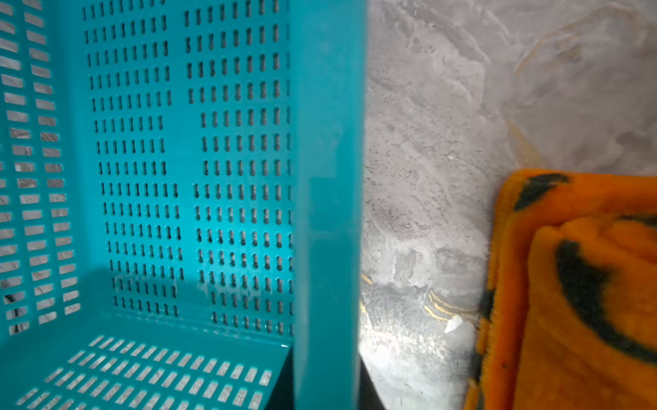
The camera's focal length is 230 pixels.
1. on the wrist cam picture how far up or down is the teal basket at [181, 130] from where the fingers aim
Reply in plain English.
Target offset 63 mm up.
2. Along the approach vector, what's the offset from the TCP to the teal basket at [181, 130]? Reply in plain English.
83 mm or so.
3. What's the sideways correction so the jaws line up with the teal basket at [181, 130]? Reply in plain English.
Close to 89 mm left.
